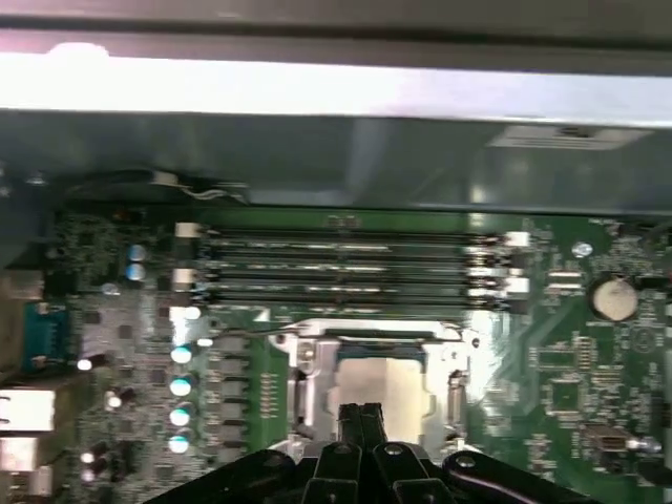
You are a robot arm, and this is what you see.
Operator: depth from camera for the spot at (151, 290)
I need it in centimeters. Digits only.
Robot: 20.2
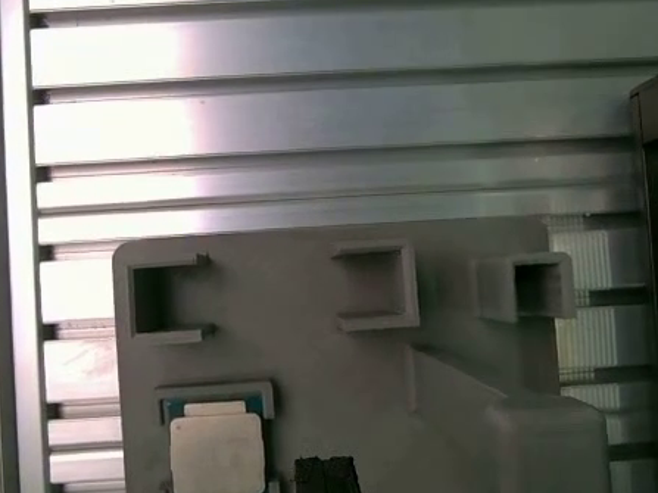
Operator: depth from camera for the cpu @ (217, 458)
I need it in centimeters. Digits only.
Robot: 26.5
